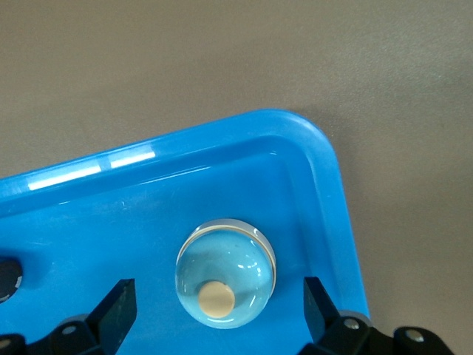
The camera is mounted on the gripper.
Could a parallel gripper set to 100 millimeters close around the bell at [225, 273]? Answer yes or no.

yes

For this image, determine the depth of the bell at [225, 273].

6.1 inches

